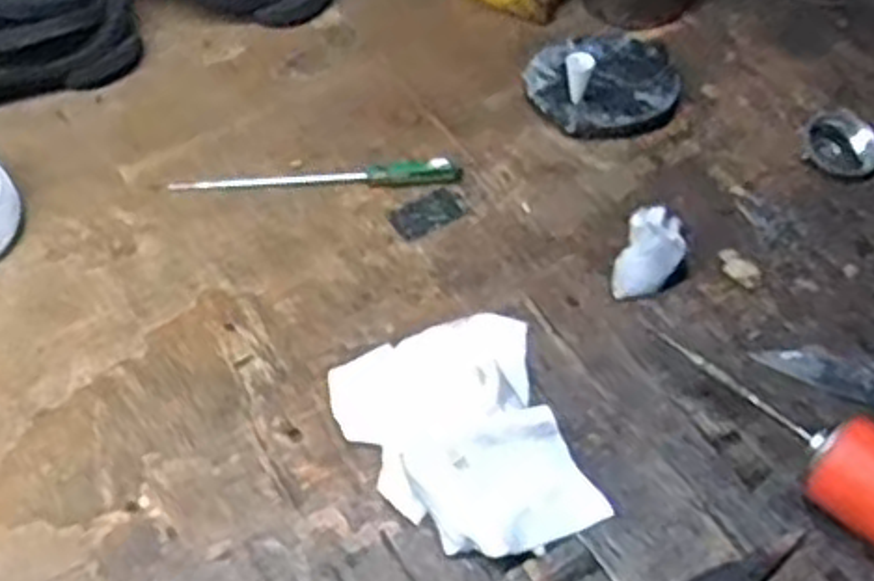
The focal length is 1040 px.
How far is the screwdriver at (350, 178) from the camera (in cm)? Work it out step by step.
Edges: (170, 191), (460, 167)
Physical span across the line of sight: about 18.4 cm
Span in the image = sqrt((460 - 170)^2 + (191 - 167)^2) = 291 px
Distance = focal length * physical span / span in the image = 1040 * 18.4 / 291 = 65.8 cm
